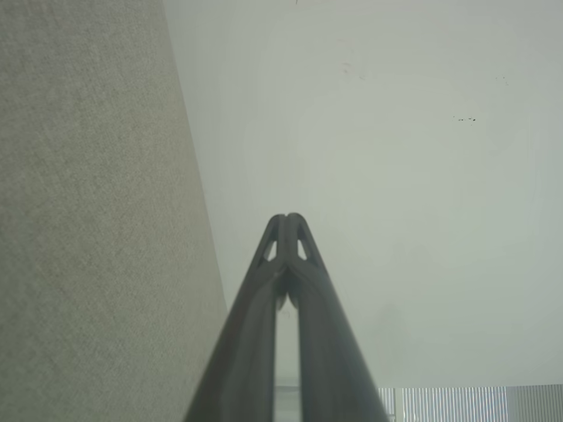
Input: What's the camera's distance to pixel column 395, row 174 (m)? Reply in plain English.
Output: 0.581 meters, roughly.
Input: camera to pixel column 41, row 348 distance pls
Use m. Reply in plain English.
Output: Roughly 0.157 meters.
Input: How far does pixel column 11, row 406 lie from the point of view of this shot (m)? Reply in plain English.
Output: Roughly 0.142 meters.
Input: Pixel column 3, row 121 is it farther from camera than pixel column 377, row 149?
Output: no
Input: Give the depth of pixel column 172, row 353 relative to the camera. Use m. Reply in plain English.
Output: It's roughly 0.298 meters from the lens.
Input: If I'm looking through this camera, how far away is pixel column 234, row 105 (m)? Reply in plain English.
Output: Estimated at 0.559 meters.
